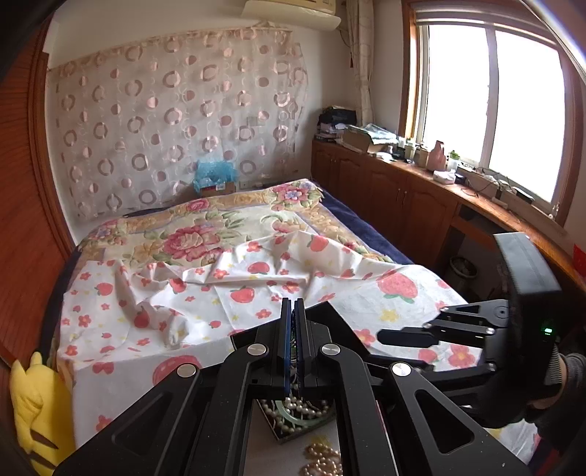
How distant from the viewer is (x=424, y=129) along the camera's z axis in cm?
150.6

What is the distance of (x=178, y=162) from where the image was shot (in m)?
1.600

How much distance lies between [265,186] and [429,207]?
4.249 feet

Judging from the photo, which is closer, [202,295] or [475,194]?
[202,295]

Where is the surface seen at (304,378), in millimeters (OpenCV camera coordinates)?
(4, 44, 68)

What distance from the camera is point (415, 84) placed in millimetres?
1302

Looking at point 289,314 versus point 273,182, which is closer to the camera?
point 289,314

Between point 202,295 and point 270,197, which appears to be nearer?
point 202,295

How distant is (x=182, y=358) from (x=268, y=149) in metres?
1.929

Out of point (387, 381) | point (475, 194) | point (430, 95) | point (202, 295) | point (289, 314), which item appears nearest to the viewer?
point (387, 381)

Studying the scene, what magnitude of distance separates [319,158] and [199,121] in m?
1.162

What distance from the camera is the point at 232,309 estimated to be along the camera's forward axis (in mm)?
637

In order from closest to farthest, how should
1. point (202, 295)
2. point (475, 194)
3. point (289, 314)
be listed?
point (289, 314) < point (202, 295) < point (475, 194)

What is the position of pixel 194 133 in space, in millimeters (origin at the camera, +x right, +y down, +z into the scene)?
(-800, -941, 1540)

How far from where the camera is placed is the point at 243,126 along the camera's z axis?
168.6 cm

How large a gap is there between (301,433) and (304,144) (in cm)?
221.3

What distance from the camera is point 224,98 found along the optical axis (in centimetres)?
147.4

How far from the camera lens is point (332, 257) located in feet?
2.514

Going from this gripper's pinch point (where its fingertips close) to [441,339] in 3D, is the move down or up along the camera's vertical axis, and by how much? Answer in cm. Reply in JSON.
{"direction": "down", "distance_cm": 4.4}

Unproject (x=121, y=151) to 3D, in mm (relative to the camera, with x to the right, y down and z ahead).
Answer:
(-1362, -773, 1275)

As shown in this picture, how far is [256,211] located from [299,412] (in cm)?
105.3

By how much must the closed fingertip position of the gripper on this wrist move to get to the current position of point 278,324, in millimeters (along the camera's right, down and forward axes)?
(-6, 0, -30)

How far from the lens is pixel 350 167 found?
5.619 feet

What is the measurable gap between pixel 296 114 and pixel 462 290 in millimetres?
1979

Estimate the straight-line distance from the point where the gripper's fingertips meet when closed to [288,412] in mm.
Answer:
151

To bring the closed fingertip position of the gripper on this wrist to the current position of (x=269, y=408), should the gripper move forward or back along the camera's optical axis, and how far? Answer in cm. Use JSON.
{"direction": "forward", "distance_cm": 7.1}

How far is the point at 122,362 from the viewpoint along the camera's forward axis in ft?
0.723
